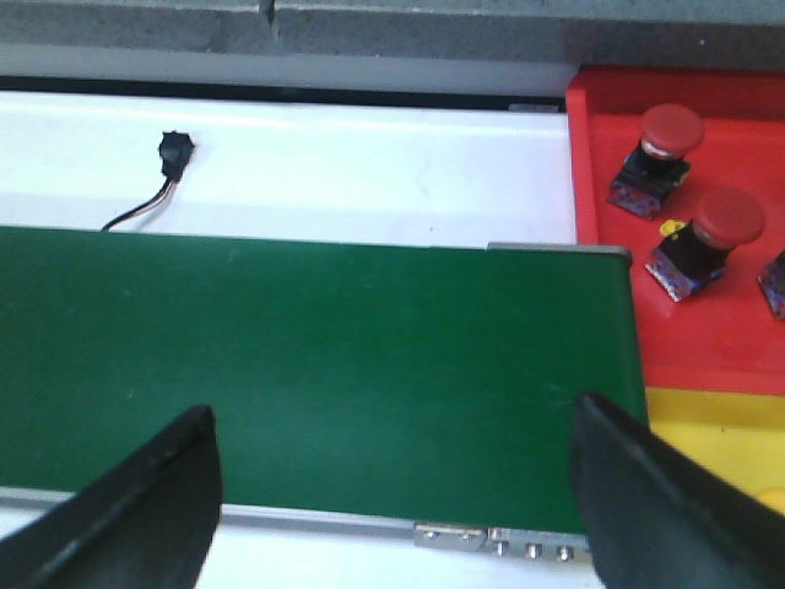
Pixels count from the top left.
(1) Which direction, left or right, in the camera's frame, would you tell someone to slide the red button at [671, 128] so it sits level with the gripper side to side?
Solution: left
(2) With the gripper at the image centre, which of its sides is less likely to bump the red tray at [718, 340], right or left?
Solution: left
